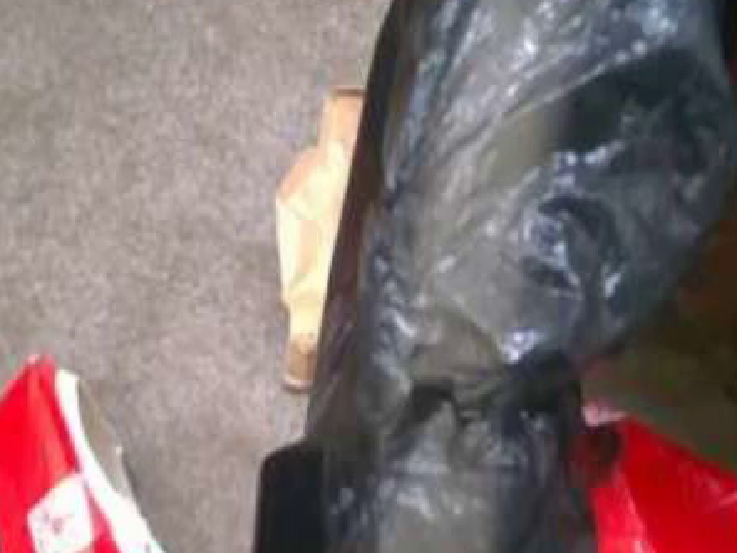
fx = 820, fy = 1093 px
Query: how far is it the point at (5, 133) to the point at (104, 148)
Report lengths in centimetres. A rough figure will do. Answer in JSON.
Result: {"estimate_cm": 7}
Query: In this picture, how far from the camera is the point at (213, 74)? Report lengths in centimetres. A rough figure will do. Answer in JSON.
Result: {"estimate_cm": 65}
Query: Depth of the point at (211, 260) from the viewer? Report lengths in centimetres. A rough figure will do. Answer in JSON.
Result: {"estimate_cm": 54}
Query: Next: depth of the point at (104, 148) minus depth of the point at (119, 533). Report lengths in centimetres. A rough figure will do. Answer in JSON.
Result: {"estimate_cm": 21}
